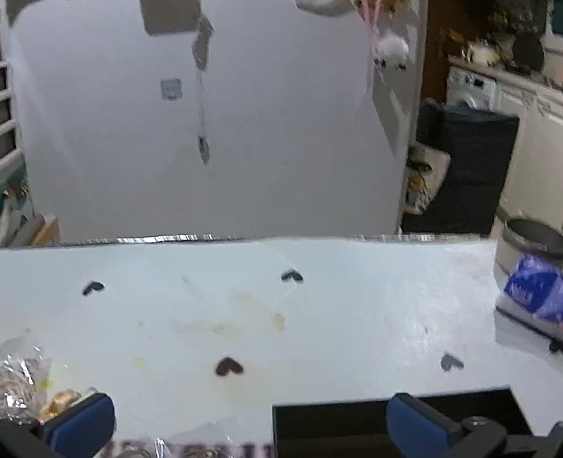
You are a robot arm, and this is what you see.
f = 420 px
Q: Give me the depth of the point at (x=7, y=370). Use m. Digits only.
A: 0.339
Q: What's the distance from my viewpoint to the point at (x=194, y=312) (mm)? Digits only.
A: 481
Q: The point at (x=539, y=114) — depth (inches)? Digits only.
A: 77.5
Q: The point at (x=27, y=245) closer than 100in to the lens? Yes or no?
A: yes
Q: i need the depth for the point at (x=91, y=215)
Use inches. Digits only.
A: 48.9
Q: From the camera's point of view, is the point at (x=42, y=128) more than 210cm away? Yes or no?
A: no
